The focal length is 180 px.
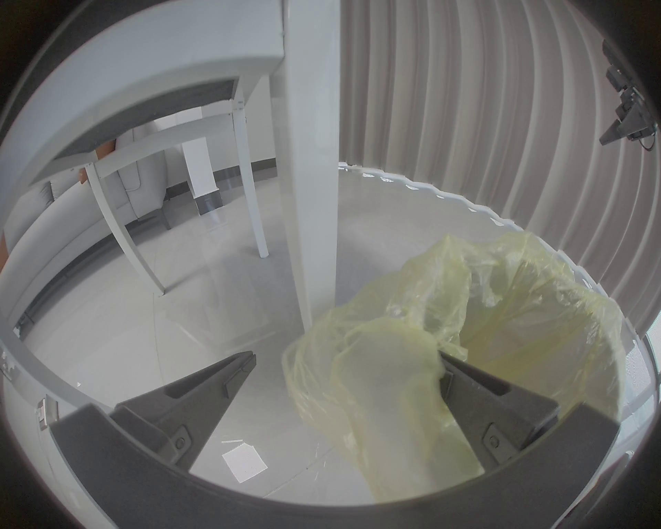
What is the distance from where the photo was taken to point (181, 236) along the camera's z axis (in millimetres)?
628

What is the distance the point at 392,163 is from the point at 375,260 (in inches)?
41.97

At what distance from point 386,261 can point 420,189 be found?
2.928 ft

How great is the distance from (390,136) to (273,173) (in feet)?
3.26

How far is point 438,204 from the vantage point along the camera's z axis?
88.4cm

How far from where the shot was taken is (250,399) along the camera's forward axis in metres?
0.23

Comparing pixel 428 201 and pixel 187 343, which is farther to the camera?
pixel 428 201

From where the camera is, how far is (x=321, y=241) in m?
0.10

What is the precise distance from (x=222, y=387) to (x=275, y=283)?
386 millimetres

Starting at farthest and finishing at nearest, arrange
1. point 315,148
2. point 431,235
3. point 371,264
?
point 431,235 > point 371,264 > point 315,148

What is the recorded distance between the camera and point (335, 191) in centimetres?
8.6

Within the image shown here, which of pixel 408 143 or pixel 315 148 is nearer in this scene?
pixel 315 148

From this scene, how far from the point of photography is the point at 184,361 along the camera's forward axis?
0.27 meters

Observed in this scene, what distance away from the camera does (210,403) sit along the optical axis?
5.2 centimetres

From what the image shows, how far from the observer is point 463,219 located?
2.495 ft

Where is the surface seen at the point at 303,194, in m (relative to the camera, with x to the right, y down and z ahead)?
(-0.012, -0.033, 0.079)

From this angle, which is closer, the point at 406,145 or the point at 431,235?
the point at 431,235

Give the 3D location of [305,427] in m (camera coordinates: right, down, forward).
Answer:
(-0.037, 0.246, 0.210)

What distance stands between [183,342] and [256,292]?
0.21 m

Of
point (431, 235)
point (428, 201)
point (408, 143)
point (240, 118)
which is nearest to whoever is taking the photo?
point (240, 118)

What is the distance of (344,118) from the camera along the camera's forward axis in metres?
1.26

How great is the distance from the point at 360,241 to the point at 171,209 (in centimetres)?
122.6

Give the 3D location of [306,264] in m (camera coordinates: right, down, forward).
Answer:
(-0.014, 0.000, 0.104)
